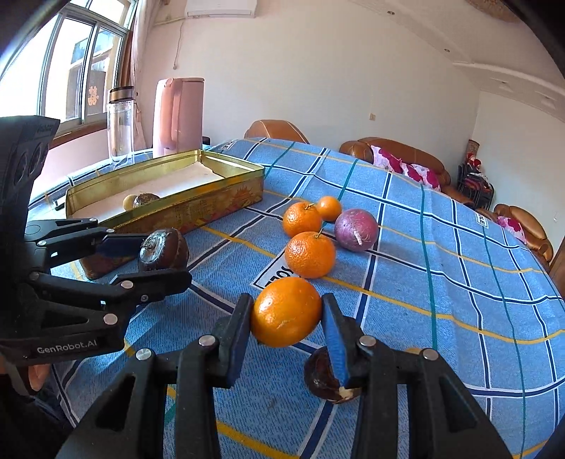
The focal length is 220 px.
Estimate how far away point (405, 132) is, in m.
2.537
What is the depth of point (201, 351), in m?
0.069
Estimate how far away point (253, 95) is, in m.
2.024
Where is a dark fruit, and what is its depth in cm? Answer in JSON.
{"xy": [165, 249], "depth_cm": 12.6}
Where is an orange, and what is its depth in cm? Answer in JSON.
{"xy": [287, 309], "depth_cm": 10.1}
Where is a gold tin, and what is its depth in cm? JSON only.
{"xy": [193, 208], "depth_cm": 23.1}
